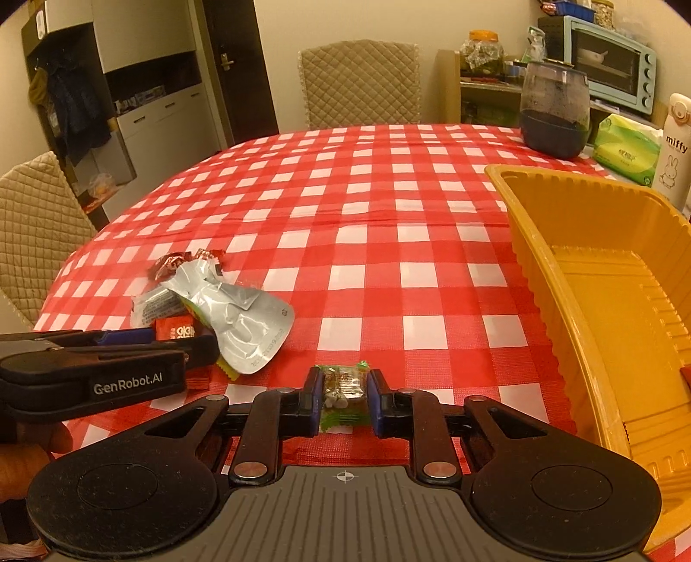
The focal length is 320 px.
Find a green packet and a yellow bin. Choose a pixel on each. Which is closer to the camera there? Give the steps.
Green packet: at (344, 407), depth ≈ 12.6 cm
Yellow bin: at (603, 250), depth ≈ 23.6 cm
Comparison: 12.6 < 23.6
Answer: green packet
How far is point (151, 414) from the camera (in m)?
0.177
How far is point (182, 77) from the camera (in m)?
2.138
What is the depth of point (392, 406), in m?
0.094
